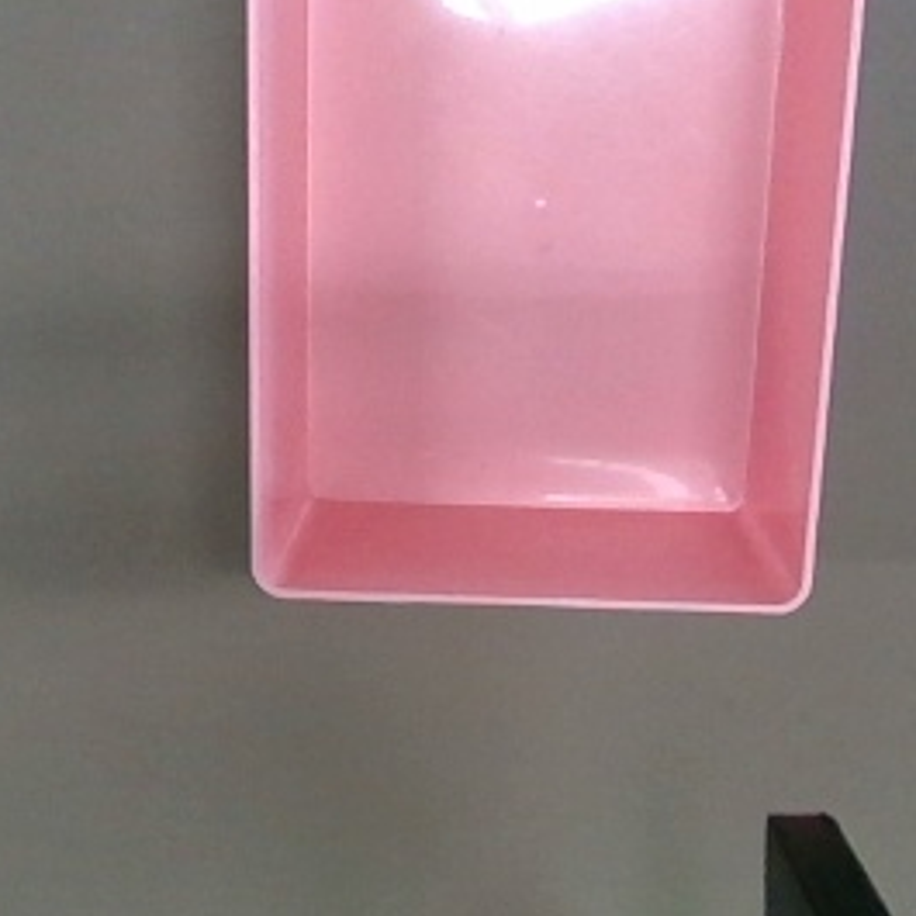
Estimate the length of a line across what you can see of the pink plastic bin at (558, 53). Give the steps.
Real size ≈ 24.5 cm
Opposite edges: (251, 205), (842, 220)
Apparent size = √((842 − 251)² + (220 − 205)²) = 591 px
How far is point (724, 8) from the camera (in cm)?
61.4
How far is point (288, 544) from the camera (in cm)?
61.4
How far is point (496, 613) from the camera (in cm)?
68.7
